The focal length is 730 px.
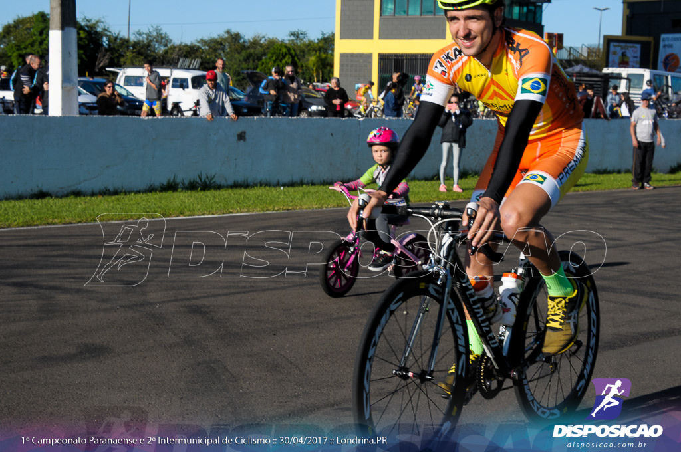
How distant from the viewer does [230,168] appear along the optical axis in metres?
14.3

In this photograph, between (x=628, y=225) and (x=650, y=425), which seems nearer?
(x=650, y=425)

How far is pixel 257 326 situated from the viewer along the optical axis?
5.66 metres

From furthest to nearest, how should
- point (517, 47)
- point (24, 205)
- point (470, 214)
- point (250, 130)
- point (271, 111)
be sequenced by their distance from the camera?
1. point (271, 111)
2. point (250, 130)
3. point (24, 205)
4. point (517, 47)
5. point (470, 214)

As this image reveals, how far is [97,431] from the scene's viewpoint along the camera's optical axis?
368 cm

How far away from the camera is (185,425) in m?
3.79

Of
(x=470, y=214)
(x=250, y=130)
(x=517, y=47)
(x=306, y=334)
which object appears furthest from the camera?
(x=250, y=130)

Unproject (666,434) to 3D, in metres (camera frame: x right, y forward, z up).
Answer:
(1.70, 3.82, -1.09)

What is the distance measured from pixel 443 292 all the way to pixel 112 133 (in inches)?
423

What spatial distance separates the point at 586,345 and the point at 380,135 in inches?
142

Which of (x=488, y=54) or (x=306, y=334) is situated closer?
(x=488, y=54)

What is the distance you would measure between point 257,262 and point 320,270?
1546 millimetres

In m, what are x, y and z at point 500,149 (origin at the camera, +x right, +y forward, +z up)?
(0.71, 3.26, 0.34)

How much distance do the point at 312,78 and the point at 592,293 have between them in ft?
243

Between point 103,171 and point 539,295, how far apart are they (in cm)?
1031

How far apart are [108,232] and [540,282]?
6.95 metres

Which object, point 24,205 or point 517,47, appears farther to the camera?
point 24,205

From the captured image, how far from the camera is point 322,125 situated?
50.7 ft

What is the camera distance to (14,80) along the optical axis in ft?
56.6

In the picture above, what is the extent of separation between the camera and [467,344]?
3.43m

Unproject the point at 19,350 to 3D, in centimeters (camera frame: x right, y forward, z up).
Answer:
(-215, 491, -84)

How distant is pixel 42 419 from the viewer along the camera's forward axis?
3.79 meters

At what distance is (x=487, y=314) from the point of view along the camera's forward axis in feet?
11.9
